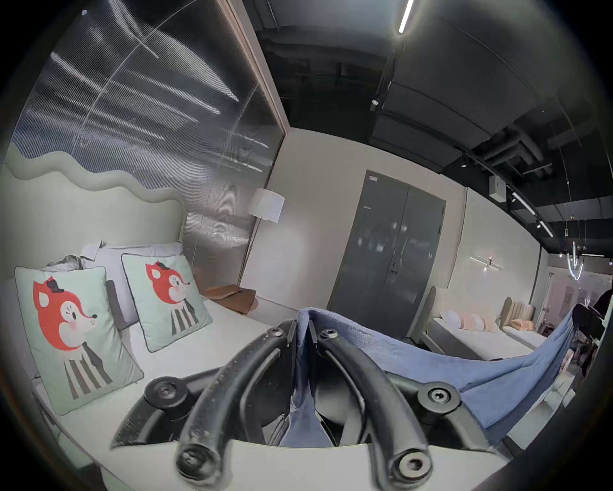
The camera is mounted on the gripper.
Prompt: Which object has the greater depth, the spot at pixel (369,293) or the spot at pixel (446,337)?
Response: The spot at pixel (369,293)

Prompt: Please report the distance between the lens and the spot at pixel (269,236).
Response: ~2.61 m

Prompt: Checking: how far is the spot at pixel (365,134) from my camera right now?
Response: ~2.48 m

Prompt: How far away from the viewer does the spot at pixel (350,303) sit?
Response: ~2.54 m

Prompt: What's the camera depth reading for the spot at pixel (243,243)?
Response: ~2.34 m

